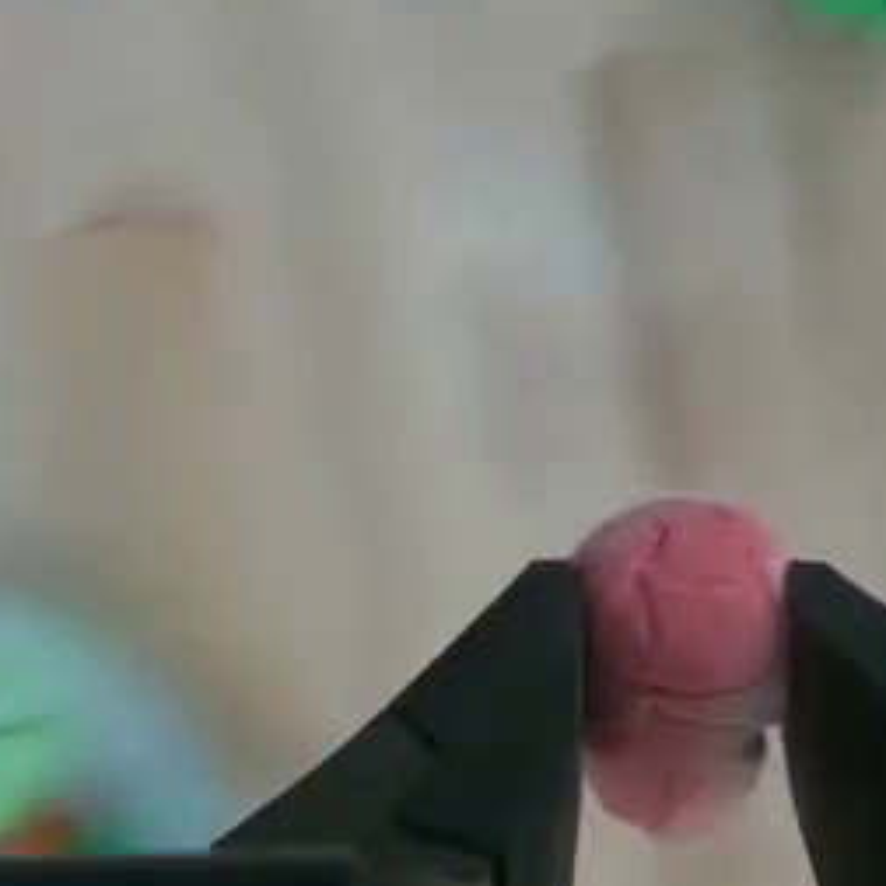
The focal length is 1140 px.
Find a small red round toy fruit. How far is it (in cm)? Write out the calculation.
Pixel: (677, 649)
Edges: (681, 499), (681, 835)
Apparent size = 835 - 499 = 336 px
Physical size ≈ 3.1 cm
Depth = focal length * physical size / apparent size = 1140 * 3.1 / 336 = 10.5 cm
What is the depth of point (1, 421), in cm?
28.1
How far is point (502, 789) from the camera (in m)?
0.063
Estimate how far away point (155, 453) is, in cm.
28.0
